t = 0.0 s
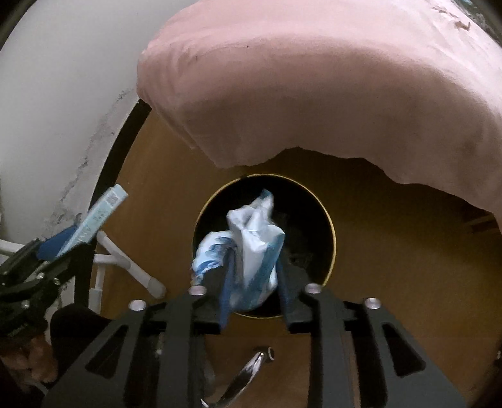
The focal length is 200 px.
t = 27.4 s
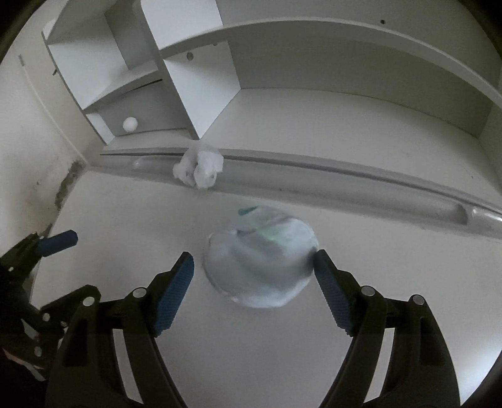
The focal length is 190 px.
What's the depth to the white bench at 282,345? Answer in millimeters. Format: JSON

{"answer_mm": 104}

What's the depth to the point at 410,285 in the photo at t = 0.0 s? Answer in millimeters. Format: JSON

{"answer_mm": 400}

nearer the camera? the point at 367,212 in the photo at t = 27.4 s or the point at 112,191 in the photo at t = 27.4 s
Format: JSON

{"answer": "point at 367,212 in the photo at t = 27.4 s"}

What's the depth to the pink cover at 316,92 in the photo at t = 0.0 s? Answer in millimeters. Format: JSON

{"answer_mm": 178}

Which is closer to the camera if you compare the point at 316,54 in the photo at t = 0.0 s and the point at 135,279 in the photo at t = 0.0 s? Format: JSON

{"answer": "point at 316,54 in the photo at t = 0.0 s"}

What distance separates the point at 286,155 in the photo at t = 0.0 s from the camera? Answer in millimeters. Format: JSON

{"answer_mm": 599}

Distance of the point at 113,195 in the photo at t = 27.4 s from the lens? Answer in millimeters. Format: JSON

{"answer_mm": 223}

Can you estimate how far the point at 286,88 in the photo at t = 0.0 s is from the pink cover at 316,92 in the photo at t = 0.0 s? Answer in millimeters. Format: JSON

{"answer_mm": 34}

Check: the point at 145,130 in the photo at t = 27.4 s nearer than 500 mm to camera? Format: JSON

{"answer": true}

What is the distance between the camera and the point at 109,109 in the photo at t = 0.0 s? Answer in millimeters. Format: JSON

{"answer_mm": 671}

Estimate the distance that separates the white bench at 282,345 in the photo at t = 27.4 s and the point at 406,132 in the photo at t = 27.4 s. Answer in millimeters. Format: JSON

{"answer_mm": 284}

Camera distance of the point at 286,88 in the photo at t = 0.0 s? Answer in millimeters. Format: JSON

{"answer_mm": 189}

